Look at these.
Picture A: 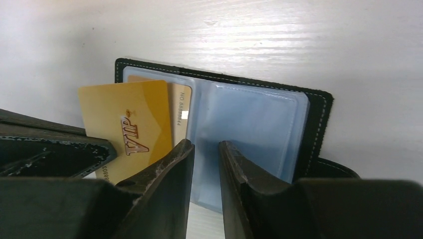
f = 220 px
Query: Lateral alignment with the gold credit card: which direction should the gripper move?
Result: left
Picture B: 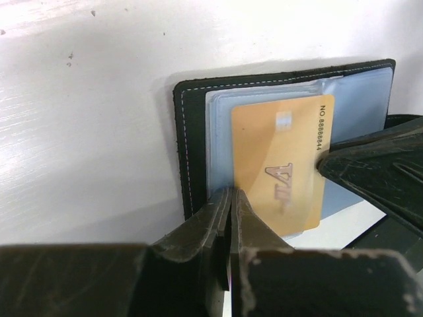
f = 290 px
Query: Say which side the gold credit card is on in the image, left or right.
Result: right
